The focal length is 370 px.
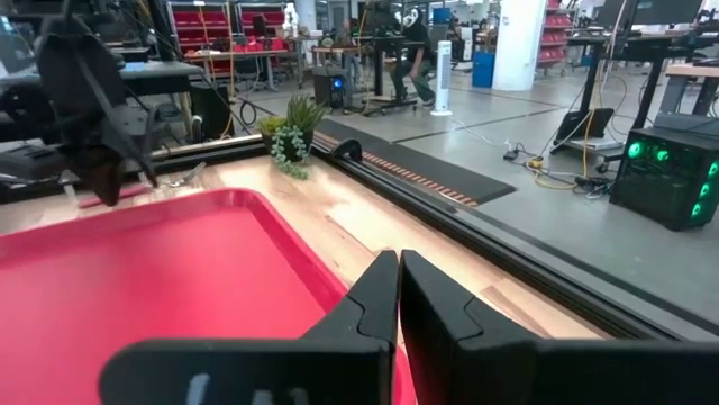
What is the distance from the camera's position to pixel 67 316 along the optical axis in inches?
13.42

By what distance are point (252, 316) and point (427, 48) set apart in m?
5.522

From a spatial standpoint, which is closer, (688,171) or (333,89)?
(688,171)

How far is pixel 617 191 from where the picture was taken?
9.418ft

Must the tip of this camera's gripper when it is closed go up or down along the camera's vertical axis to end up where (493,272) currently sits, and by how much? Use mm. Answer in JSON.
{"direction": "down", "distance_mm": 51}

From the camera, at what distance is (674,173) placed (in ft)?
8.011

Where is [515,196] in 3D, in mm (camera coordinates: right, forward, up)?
(1244, 2957, 82)

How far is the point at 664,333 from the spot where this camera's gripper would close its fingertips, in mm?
304

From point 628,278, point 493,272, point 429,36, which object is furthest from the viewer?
point 429,36

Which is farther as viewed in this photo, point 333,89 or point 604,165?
point 333,89

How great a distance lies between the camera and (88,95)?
37.0cm

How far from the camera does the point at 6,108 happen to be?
0.929 m

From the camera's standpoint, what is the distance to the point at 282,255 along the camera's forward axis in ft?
1.394

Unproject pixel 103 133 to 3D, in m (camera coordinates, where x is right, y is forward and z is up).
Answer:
(-0.284, 0.393, 0.080)

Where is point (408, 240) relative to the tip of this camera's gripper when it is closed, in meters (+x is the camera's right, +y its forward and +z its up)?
(0.045, 0.335, -0.023)

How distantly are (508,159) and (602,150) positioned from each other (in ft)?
2.956

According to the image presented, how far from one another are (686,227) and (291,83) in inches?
209.22

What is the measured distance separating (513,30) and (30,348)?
21.152 ft

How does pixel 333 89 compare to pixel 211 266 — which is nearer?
pixel 211 266

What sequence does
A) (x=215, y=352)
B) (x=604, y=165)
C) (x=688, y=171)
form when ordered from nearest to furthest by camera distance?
(x=215, y=352), (x=688, y=171), (x=604, y=165)

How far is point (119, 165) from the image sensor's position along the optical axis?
42.8 centimetres

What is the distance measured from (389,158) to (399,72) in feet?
7.471

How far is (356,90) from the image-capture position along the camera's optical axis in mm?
5735

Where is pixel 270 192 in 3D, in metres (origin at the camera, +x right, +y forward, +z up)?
(-0.151, 0.592, 0.022)

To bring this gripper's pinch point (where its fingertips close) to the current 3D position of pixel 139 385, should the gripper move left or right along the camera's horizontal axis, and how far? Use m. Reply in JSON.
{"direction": "left", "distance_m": 0.033}

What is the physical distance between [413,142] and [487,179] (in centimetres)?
118.5

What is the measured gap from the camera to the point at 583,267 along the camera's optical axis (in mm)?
2128
